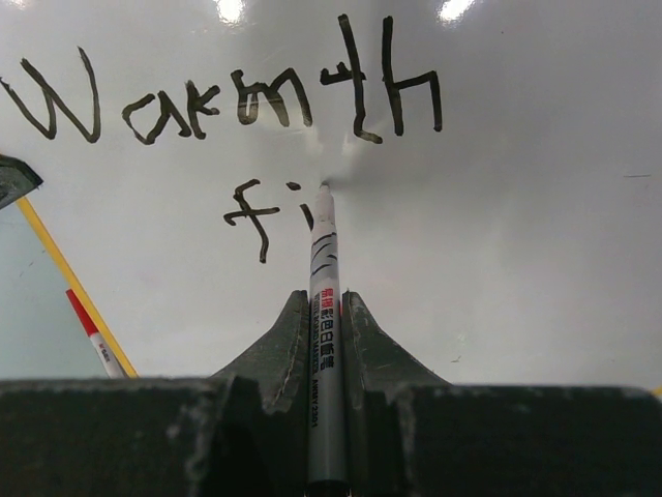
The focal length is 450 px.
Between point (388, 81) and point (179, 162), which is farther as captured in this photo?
point (179, 162)

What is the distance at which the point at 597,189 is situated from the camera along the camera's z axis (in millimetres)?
194

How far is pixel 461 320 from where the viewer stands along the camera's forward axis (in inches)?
9.82

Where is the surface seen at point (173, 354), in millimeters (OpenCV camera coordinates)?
(-100, 67, 279)

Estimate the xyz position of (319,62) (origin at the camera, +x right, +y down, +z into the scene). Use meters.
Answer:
(-0.004, -0.069, 0.166)

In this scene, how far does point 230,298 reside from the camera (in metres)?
0.247

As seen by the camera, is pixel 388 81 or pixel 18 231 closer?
pixel 388 81

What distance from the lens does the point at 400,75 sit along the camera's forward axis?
0.168m

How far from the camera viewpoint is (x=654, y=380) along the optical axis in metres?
0.273

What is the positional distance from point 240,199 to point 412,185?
78 mm

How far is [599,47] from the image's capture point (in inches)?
6.22

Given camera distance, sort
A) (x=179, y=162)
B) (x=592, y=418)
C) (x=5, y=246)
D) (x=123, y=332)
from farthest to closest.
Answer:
1. (x=5, y=246)
2. (x=123, y=332)
3. (x=179, y=162)
4. (x=592, y=418)

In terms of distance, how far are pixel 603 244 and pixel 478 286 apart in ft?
0.201

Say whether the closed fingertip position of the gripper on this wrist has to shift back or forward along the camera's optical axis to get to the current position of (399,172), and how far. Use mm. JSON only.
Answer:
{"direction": "forward", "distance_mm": 44}

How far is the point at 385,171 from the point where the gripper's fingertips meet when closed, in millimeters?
72

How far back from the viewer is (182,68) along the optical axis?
17.0 centimetres

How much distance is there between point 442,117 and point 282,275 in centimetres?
11.2

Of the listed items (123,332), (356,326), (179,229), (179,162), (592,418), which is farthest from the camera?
(123,332)

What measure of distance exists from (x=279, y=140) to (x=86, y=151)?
0.086 meters

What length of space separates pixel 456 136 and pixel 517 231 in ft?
0.195

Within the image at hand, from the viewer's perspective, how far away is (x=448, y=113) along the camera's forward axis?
176 millimetres

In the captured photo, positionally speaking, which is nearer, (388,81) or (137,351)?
(388,81)

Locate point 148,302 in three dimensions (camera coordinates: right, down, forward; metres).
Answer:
(-0.103, 0.031, 0.251)

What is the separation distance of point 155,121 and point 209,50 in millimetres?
39

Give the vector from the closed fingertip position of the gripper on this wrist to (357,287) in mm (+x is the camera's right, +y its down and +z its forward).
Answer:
(15, 3, 89)

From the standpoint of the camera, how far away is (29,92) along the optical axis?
0.582 ft

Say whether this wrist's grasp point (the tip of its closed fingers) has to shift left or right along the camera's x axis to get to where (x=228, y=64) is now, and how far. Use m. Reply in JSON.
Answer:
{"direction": "left", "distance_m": 0.038}
